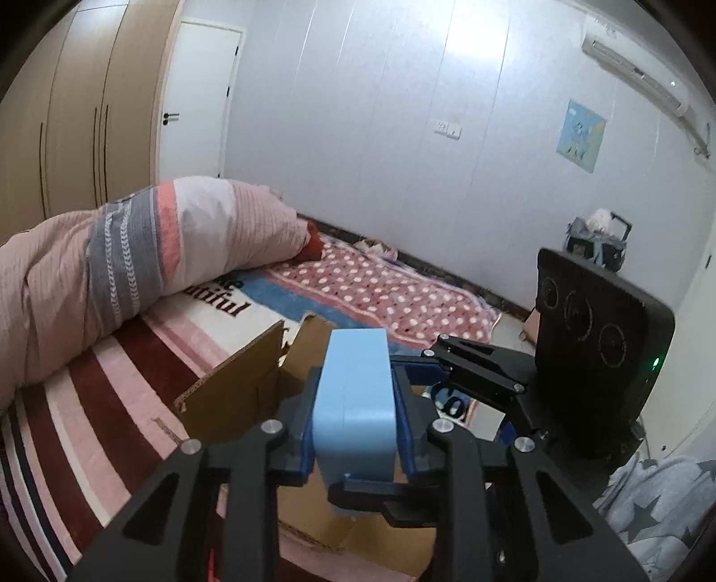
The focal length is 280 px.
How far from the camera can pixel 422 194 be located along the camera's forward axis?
5.740 feet

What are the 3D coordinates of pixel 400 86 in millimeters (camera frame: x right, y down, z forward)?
(292, -1467, 1422)

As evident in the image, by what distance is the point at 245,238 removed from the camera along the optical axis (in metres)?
0.542

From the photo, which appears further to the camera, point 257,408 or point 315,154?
point 315,154

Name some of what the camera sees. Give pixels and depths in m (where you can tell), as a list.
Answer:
- open cardboard box (233, 394): 0.220 m
- light blue square plastic box (354, 385): 0.100 m
- striped blanket (112, 403)

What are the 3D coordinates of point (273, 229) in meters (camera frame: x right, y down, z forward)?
(-0.193, -0.169, 0.598)

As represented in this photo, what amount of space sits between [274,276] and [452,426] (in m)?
0.615

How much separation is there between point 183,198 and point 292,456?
1.721 ft

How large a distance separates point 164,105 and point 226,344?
8.271 ft

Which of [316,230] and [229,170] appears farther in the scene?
[229,170]

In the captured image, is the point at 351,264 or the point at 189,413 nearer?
the point at 189,413

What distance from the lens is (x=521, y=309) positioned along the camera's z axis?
1751mm

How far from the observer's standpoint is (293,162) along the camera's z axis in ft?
6.828

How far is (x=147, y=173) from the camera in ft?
4.518

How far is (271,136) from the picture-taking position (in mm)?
2046

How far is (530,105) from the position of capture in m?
1.107

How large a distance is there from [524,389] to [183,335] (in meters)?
0.512

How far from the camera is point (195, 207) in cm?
43.2
